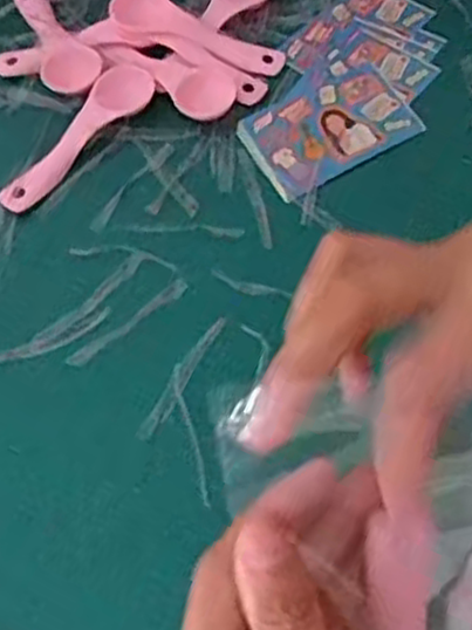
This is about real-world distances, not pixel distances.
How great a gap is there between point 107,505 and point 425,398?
0.212m

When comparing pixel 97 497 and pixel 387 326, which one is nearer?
pixel 387 326

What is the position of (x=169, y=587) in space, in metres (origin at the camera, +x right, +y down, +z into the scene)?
(-0.027, 0.111, 0.372)

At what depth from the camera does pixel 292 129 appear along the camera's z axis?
1.535ft

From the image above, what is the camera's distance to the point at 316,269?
9.82 inches

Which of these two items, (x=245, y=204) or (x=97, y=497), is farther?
(x=245, y=204)

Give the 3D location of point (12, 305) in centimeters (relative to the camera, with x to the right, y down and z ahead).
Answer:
(-11.6, -0.7, 44.2)

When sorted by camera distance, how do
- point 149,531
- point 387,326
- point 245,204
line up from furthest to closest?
point 245,204
point 149,531
point 387,326

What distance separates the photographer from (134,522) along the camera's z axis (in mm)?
387

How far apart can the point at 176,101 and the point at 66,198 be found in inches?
3.35

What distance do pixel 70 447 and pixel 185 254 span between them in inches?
4.35

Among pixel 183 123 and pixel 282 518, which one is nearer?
pixel 282 518

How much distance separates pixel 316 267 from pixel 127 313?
0.651ft

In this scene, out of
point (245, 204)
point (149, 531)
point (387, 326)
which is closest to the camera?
point (387, 326)

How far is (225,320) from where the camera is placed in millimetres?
419

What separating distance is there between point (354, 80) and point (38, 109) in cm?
19.1

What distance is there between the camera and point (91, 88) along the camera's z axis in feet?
1.601

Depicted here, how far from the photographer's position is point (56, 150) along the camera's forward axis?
1.552 ft

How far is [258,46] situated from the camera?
498 mm

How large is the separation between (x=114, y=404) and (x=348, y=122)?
20.2 cm

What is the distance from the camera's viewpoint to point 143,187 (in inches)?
18.19

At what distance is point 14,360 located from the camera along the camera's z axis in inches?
16.90

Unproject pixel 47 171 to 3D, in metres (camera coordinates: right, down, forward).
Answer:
(-0.107, -0.082, 0.468)
